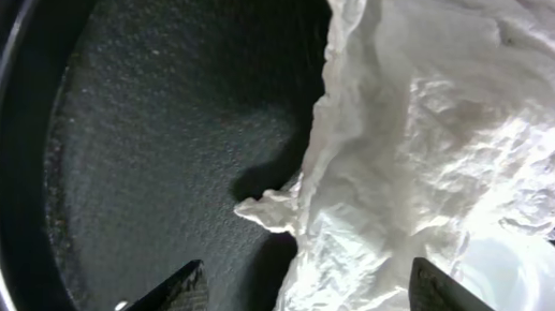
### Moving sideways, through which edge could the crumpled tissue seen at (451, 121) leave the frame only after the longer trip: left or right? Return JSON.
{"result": "left"}

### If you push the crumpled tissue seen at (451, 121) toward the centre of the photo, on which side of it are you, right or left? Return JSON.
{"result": "right"}

